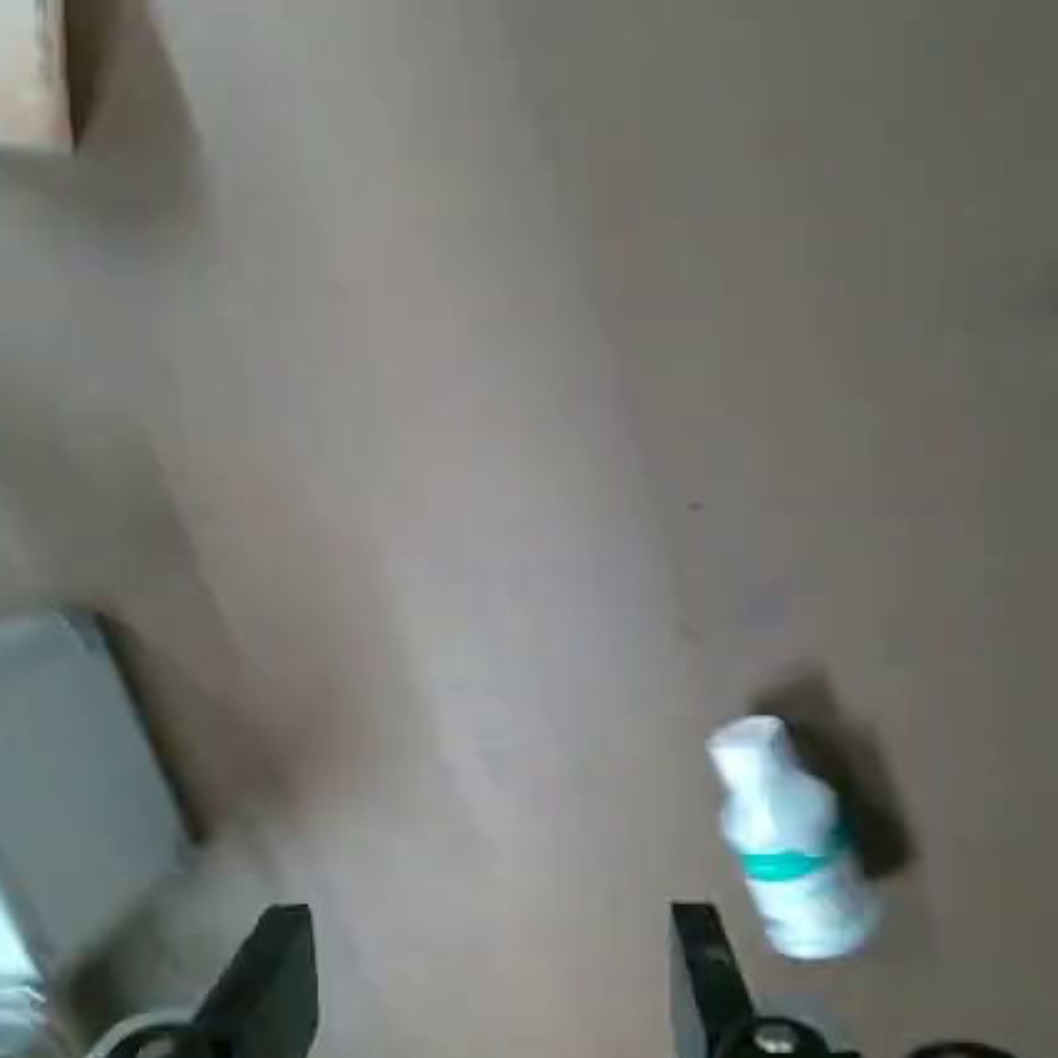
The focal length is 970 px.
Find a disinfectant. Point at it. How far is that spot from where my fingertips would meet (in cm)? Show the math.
Where the fingertips would meet: pixel (496, 937), depth ≈ 15.6 cm
Disinfectant: pixel (786, 833), depth ≈ 39.1 cm
Forward = object depth − fingertip depth = 39.1 − 15.6 = 23.5 cm
Right of the fingertips ≈ 10.5 cm
Down from the fingertips ≈ 4.0 cm
Total distance = √(forward² + right² + down²) = √(23.5² + 10.5² + 4.0²) = 26.0 cm
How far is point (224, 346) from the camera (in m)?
0.438
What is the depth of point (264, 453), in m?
0.451
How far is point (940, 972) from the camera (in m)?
0.436
